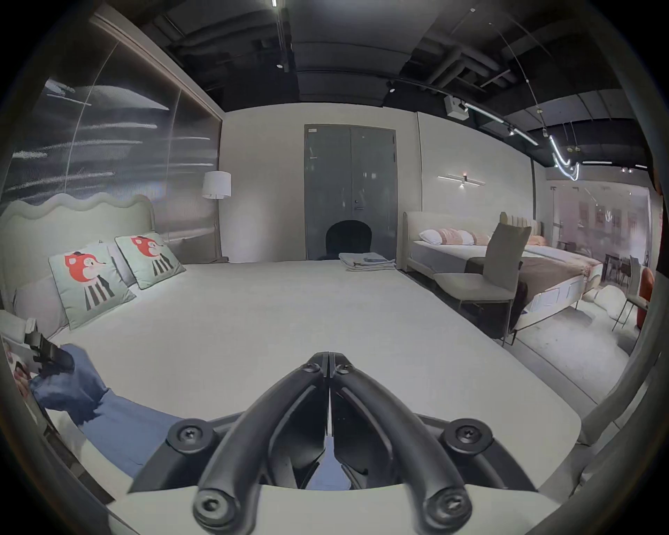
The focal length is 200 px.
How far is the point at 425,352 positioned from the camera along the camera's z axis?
1.351 ft

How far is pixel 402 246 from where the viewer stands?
3091mm

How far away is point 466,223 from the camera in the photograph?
286.7cm

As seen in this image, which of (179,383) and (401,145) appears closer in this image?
(179,383)

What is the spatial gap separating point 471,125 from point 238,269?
15.424 feet

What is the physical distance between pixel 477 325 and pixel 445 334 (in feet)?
4.237

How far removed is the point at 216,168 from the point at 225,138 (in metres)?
0.548

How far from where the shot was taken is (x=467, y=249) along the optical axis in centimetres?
207.7

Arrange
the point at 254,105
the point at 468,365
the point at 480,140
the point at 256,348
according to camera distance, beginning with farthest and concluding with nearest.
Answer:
1. the point at 480,140
2. the point at 254,105
3. the point at 256,348
4. the point at 468,365

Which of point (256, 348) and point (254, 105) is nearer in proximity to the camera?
point (256, 348)

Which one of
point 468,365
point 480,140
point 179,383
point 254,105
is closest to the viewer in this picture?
point 179,383

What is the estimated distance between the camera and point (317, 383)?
80mm

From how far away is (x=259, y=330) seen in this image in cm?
51.2

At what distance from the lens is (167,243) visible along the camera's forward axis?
1.556 m

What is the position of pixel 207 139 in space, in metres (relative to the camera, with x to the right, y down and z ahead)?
(-1.857, -1.888, 2.093)

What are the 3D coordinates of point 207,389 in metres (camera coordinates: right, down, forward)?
(-0.243, 0.232, 0.281)

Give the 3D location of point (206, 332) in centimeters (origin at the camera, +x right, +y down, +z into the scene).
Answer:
(-37.0, 18.4, 47.4)

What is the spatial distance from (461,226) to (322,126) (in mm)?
2772

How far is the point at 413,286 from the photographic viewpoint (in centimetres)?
86.2

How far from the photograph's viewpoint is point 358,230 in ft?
6.842

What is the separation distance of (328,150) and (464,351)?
10.036 feet

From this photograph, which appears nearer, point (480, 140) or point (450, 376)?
point (450, 376)

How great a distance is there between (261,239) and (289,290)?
2.327 metres
